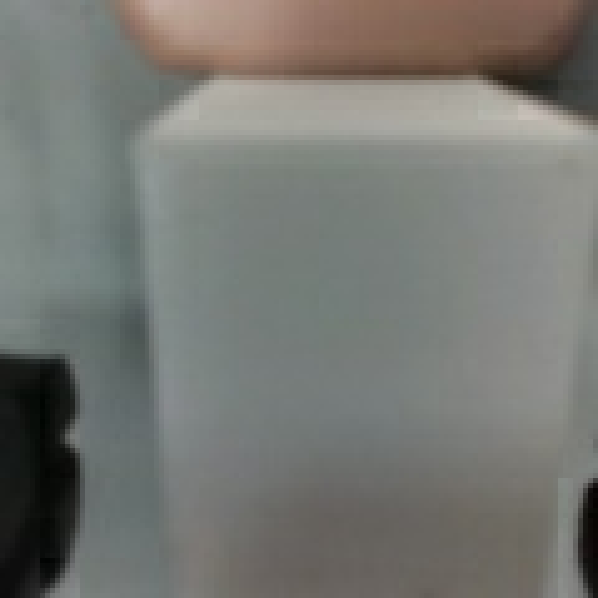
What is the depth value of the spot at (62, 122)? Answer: 3 inches
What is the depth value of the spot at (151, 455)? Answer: 3 inches
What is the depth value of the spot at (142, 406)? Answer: 3 inches
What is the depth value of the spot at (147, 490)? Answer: 3 inches
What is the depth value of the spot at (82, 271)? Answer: 3 inches
